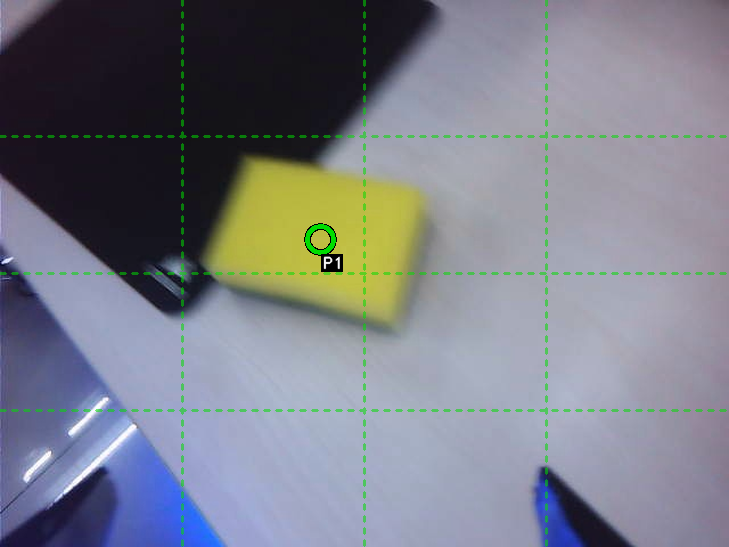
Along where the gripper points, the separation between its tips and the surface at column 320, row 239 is 16.5 centimeters.
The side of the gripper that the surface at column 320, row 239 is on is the left.
